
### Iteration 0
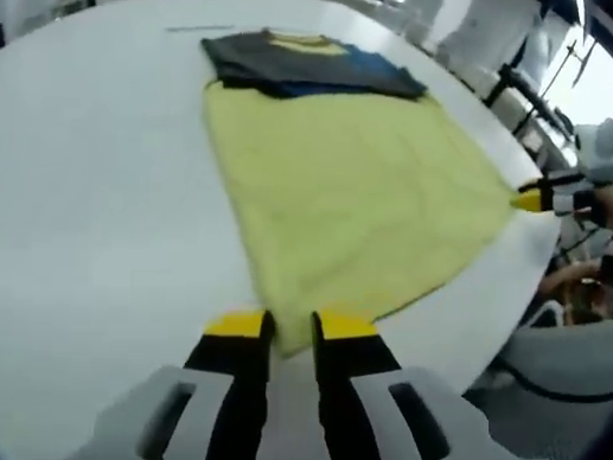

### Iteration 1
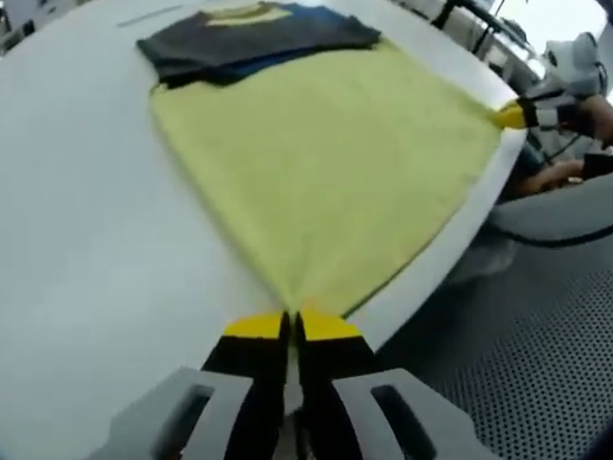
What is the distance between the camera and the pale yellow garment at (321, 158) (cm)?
17.9
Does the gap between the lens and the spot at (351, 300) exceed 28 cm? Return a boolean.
False
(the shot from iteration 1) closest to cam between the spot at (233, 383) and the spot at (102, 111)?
spot at (233, 383)
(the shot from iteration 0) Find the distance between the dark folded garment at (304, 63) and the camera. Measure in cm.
27.6
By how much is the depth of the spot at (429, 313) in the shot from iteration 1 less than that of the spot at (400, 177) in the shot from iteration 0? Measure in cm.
6.1
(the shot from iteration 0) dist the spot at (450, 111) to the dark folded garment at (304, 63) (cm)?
26.2
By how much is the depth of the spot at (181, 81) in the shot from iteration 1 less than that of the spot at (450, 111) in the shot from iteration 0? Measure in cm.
15.7
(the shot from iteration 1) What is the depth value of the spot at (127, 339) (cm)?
10.8
